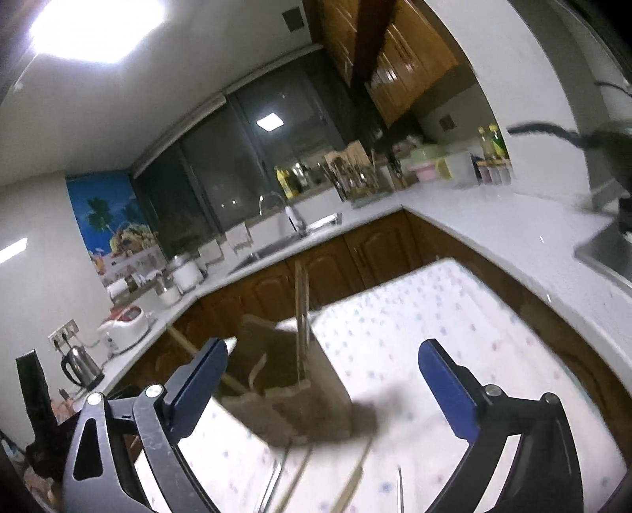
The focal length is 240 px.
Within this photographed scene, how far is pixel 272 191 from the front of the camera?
74.78 inches

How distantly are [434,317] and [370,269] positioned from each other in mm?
934

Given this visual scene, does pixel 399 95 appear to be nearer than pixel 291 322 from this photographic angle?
No

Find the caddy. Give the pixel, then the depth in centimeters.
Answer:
[292, 398], 24.3 centimeters

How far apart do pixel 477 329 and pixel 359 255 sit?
1.01 metres

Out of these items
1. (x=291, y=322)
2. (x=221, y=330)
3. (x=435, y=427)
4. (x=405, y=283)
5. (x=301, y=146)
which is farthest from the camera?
(x=301, y=146)

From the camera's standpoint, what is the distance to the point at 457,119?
103.4cm

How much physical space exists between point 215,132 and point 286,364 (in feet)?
7.23

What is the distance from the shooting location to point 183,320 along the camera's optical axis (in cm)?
131.8

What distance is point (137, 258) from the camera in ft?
5.79

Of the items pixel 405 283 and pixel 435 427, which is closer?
pixel 435 427

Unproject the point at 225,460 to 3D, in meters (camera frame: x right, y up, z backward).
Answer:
(-0.156, -0.307, -0.282)

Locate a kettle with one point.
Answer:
[81, 367]

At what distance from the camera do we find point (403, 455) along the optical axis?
206mm

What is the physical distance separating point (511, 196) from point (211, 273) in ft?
7.07

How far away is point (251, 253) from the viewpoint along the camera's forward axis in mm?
1920

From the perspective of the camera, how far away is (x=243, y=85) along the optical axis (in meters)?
1.56

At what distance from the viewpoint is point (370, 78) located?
1.25 m

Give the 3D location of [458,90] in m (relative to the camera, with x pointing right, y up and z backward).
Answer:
(0.678, 0.893, -0.812)
